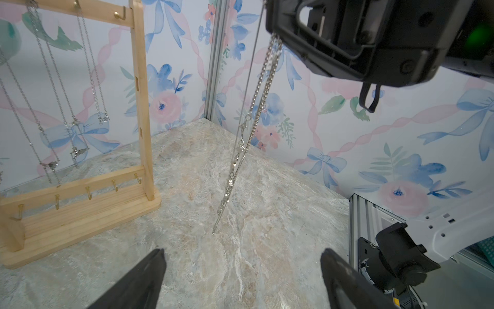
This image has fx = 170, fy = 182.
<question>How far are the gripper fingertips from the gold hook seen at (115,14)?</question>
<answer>31.5 centimeters.</answer>
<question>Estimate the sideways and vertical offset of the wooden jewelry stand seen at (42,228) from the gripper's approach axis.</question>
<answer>Left 37.2 centimeters; down 16.4 centimeters.</answer>
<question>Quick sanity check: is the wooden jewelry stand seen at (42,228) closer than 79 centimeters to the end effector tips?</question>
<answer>Yes.</answer>
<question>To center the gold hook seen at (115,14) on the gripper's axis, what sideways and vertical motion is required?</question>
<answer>Left 17.0 centimeters; up 14.3 centimeters.</answer>
